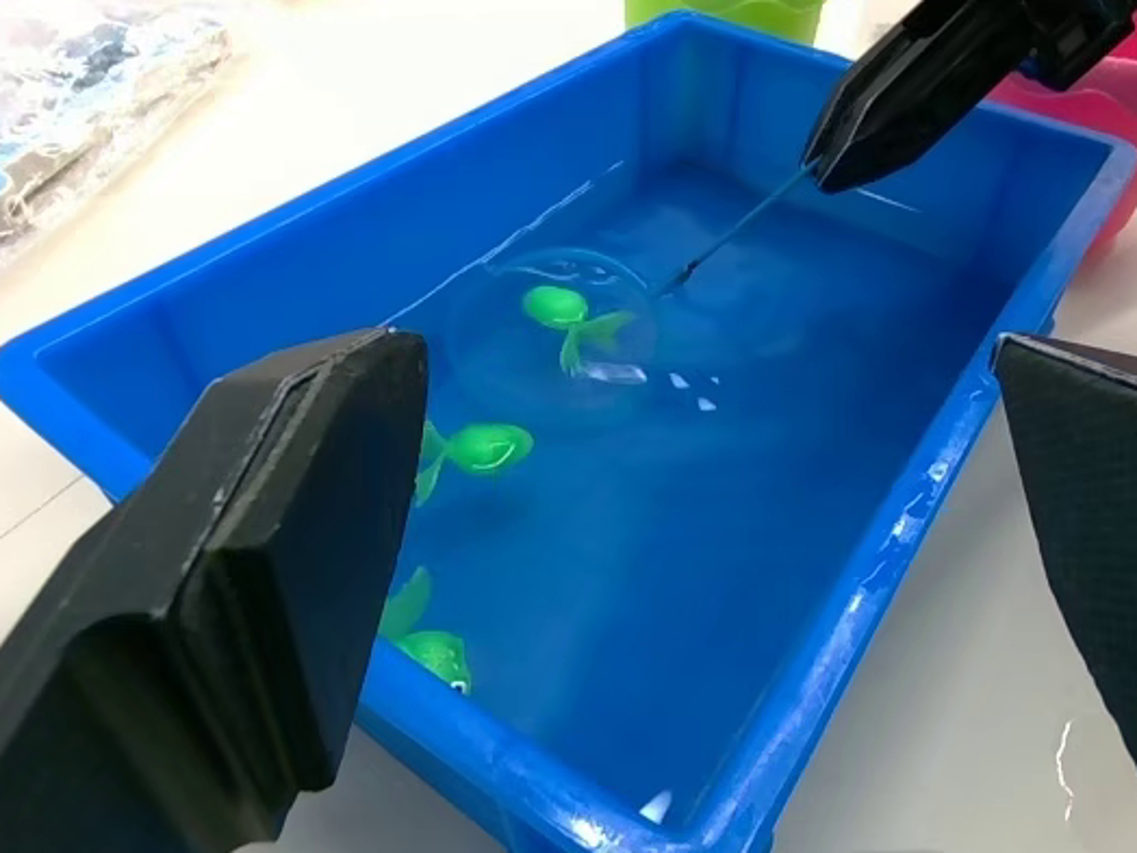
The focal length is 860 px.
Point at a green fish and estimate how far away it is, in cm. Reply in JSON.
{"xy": [558, 307], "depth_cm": 29.8}
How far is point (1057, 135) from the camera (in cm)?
29.3
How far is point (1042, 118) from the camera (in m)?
0.30
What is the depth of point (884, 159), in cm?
27.4
